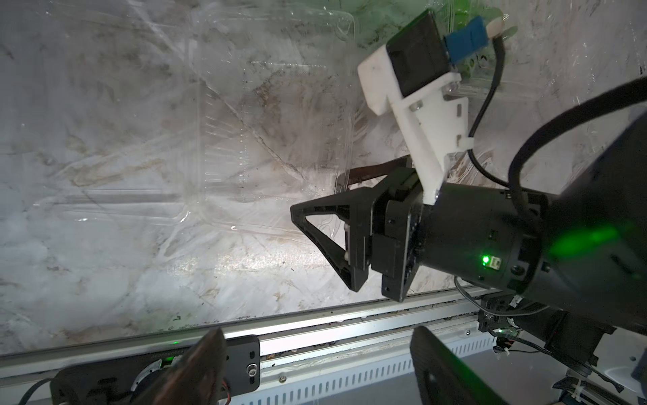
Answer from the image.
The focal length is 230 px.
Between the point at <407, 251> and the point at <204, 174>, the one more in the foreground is the point at <407, 251>.
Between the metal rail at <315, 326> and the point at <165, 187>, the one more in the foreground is the point at <165, 187>.
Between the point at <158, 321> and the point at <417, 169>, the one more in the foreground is the point at <417, 169>.
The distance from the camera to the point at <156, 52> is 21.1 centimeters.
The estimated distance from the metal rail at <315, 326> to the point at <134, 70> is 33.9 centimeters.
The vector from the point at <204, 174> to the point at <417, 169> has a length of 20.9 centimeters.
